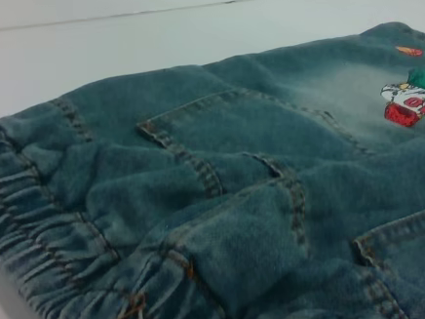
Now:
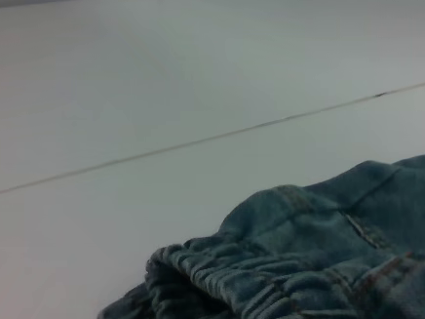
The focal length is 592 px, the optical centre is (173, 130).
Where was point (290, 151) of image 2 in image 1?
[138, 41]
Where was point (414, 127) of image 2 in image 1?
[253, 31]
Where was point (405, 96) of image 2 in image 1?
[252, 5]
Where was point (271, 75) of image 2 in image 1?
out of view
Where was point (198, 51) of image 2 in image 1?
out of view
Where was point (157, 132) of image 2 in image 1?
[8, 10]
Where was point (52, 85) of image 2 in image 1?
out of view
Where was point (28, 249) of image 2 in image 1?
out of view
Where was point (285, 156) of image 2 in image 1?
[132, 44]
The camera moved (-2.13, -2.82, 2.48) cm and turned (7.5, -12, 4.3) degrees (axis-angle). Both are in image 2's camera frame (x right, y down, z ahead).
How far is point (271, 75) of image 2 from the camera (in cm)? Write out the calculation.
Same point in image 1: out of view, so can't triangulate
Depth by eye ≈ 64.0 cm
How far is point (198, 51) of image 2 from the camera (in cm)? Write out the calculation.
Same point in image 1: out of view, so can't triangulate
Depth by eye ≈ 72.4 cm
